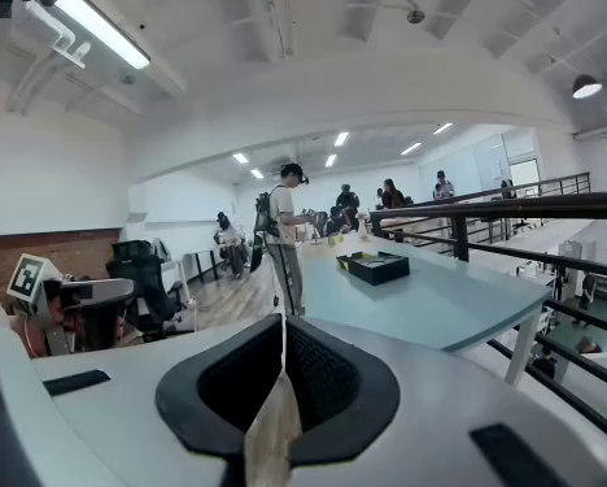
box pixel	x=376, y=266
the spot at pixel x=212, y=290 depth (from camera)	11.2 ft
